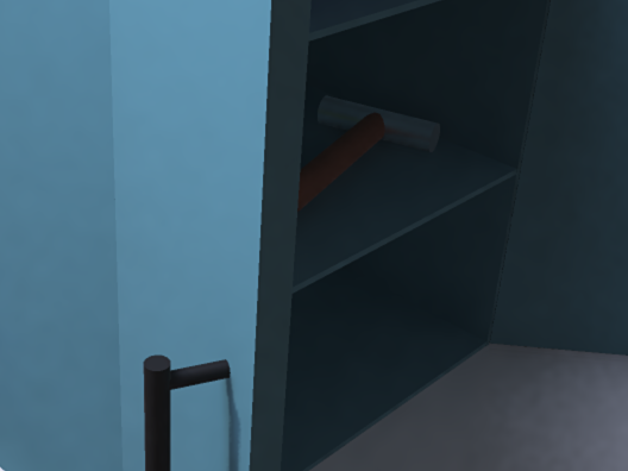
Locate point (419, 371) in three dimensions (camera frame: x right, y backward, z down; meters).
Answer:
(0.097, -0.991, 0.125)

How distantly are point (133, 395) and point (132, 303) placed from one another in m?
0.065

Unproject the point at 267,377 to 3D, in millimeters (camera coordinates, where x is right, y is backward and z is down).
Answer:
(-18, -421, 55)

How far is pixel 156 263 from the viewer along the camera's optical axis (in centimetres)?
53.4

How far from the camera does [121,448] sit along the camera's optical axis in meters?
0.710

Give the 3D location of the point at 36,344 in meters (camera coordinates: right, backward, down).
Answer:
(-0.191, -0.743, 0.075)

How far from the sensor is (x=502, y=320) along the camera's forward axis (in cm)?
102.9

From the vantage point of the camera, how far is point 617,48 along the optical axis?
89.1 centimetres

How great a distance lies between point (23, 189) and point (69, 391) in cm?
14.5

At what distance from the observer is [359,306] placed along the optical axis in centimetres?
108.0

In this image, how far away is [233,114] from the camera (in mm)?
394

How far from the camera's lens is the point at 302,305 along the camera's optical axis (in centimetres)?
107.5

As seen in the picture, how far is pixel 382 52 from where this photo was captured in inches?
39.71

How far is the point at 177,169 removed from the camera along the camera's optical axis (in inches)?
18.64
